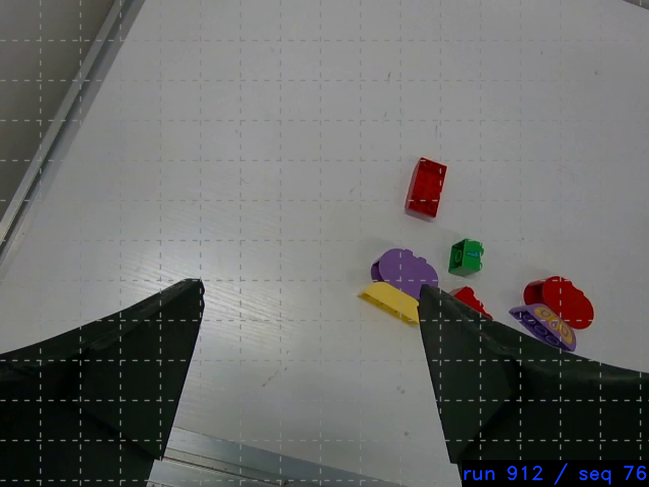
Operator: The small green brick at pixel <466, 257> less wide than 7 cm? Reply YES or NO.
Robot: YES.
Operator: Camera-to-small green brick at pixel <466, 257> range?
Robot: 40.5 cm.
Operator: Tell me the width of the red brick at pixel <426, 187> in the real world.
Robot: 3.6 cm.
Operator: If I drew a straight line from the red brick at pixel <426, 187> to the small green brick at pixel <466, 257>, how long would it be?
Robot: 8.7 cm.
